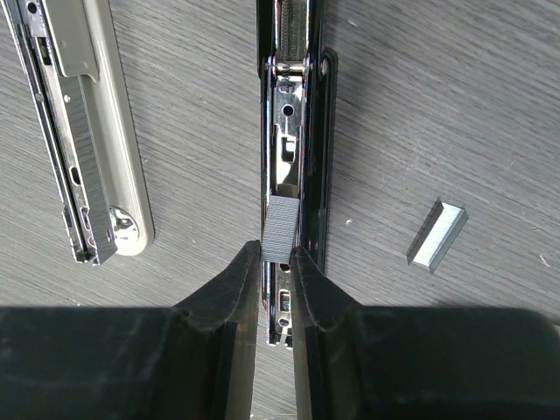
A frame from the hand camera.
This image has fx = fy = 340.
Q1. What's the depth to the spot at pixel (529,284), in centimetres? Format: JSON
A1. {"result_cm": 17}

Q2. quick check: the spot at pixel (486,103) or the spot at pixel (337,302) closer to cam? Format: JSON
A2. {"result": "spot at pixel (337,302)"}

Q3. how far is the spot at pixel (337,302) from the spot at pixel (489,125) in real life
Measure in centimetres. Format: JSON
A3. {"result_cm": 11}

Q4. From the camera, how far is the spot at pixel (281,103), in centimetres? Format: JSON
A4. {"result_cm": 13}

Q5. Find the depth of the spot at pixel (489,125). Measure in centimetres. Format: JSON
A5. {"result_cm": 14}

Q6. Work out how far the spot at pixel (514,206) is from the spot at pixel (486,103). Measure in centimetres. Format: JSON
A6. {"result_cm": 5}

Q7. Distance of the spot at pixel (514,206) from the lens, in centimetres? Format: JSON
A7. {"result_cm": 16}

